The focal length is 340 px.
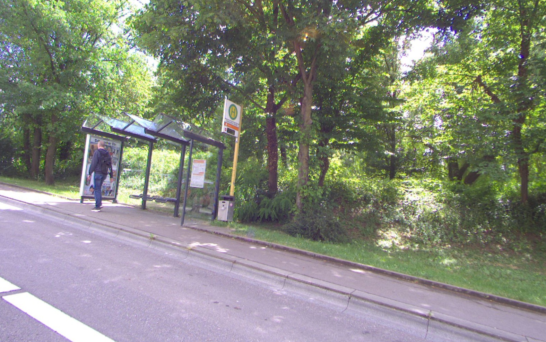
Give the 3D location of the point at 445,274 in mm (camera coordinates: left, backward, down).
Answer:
(-3390, -6853, 1965)

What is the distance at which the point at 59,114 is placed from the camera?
1611cm

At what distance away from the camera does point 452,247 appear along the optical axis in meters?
10.2

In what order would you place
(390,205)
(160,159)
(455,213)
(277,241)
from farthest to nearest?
(160,159)
(390,205)
(455,213)
(277,241)

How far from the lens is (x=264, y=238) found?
8141 mm

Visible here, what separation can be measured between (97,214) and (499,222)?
1209cm

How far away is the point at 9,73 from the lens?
46.0ft

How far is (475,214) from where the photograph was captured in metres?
11.8

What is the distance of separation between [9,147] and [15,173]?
4.67 feet

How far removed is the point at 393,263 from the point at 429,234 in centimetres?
421

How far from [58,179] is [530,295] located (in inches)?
861

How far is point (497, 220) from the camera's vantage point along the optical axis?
11344 millimetres

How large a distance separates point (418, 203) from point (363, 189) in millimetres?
2605

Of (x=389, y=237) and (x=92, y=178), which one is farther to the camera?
(x=389, y=237)

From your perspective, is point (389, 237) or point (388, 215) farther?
point (388, 215)

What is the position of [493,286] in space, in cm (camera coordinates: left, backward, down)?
(-397, -633, 200)

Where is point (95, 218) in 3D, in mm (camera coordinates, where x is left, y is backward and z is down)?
(4334, -8109, 1122)

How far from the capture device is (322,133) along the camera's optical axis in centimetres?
1097

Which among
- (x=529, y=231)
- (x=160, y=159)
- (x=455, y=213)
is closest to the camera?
(x=529, y=231)

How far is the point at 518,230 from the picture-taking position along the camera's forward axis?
10879 millimetres

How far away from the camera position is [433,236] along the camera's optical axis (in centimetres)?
1072

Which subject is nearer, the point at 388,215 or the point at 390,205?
the point at 388,215

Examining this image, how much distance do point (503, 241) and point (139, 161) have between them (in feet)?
58.4
